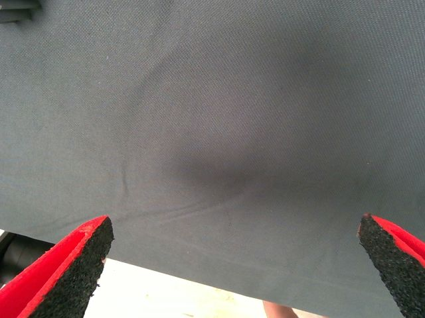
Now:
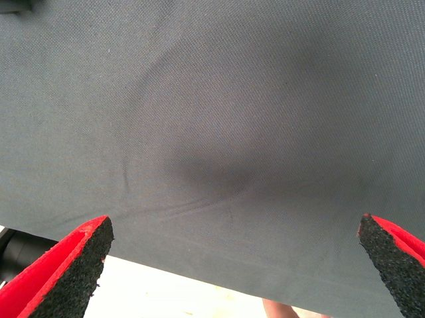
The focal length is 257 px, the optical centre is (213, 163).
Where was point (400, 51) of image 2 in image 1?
[392, 57]
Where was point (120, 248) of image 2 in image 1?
[119, 250]
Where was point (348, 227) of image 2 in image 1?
[344, 229]
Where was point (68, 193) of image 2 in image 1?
[68, 197]
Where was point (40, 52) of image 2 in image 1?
[39, 60]
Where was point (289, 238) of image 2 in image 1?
[286, 240]
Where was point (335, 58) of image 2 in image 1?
[328, 64]
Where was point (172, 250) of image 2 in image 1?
[172, 252]
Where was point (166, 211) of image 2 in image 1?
[165, 214]
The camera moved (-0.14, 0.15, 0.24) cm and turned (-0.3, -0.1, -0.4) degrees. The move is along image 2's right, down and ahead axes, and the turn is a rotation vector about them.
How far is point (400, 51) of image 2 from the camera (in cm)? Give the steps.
Match in image 1: (392, 57)
Lens distortion: small
With the camera's turn undone = (392, 57) rotated by (0.3, 0.1, 0.4) degrees = (394, 57)
Shift in x = 394 - 400 = -6 px, too small to triangulate
Estimated depth ≈ 12.3 cm
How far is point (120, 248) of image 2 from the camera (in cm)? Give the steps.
Match in image 1: (119, 250)
Lens distortion: small
With the camera's turn undone = (119, 250) rotated by (0.3, 0.1, 0.4) degrees = (119, 248)
Shift in x = 119 - 120 = -1 px, too small to triangulate
Estimated depth ≈ 21.9 cm
